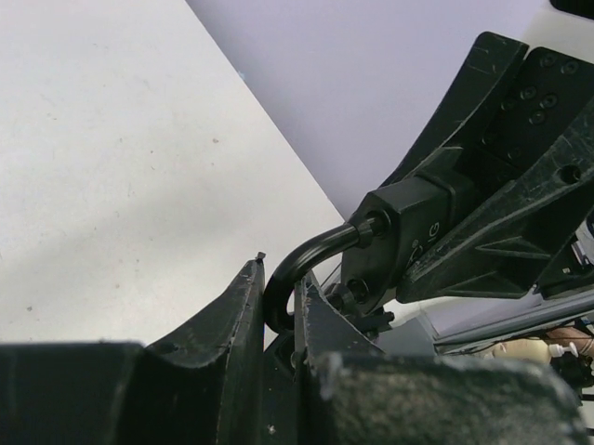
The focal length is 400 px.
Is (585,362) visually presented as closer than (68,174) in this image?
No

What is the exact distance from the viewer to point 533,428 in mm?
30

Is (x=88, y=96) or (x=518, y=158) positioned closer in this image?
(x=518, y=158)

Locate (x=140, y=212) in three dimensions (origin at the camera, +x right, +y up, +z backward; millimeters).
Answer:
(-214, 14, -549)

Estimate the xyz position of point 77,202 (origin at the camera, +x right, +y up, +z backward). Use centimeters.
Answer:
(-27.3, 2.5, -49.7)

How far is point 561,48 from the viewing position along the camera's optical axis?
0.181 metres

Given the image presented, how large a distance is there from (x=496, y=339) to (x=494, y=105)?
2.486 ft

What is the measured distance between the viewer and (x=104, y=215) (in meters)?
0.512

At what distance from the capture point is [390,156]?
2.652ft

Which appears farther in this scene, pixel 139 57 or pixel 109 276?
pixel 139 57

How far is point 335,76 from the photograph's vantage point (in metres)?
0.796

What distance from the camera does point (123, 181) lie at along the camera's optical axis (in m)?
0.550

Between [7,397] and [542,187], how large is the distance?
0.570ft

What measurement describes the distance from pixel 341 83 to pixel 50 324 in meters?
0.641

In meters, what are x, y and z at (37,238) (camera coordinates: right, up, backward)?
(-0.292, -0.018, -0.448)

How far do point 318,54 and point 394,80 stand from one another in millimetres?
161

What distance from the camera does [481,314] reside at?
33.26 inches

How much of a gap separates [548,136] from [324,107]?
0.685m

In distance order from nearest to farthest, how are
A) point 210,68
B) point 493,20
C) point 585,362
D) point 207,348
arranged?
point 207,348
point 493,20
point 210,68
point 585,362

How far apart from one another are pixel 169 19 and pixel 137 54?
5.65 inches

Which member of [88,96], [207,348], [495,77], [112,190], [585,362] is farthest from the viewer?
[585,362]

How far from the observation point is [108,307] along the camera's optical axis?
0.467m

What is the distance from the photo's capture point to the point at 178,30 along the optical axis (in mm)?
769
